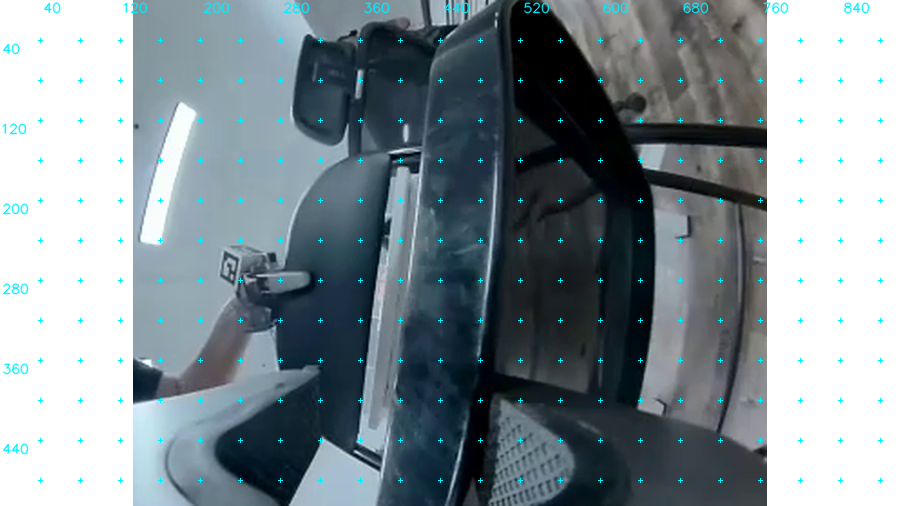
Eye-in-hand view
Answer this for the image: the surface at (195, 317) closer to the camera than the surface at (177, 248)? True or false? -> False.
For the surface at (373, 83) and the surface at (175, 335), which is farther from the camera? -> surface at (175, 335)
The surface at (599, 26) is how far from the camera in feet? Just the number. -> 3.2
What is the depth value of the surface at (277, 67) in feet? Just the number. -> 9.0
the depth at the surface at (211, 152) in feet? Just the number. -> 7.7
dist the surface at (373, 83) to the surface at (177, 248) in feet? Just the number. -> 10.3
